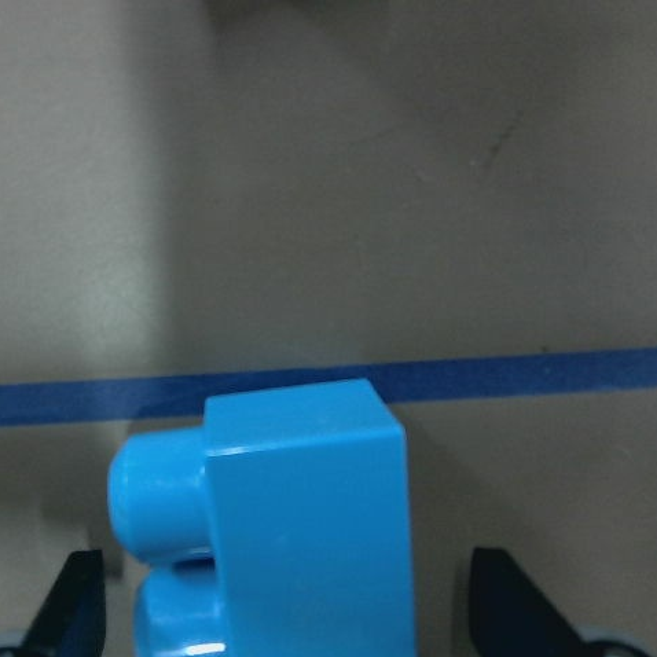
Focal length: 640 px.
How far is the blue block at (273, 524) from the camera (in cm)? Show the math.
Actual size ~ 5.6 cm
Edges: (115, 532), (409, 518)
Size in pixels = sqrt((409 - 115)**2 + (532 - 518)**2) = 294 px
Depth = focal length * actual size / size in pixels = 640 * 5.6 / 294 = 12.2 cm
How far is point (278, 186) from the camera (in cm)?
13.6
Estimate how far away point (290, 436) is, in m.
0.118
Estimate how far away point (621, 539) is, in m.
0.159
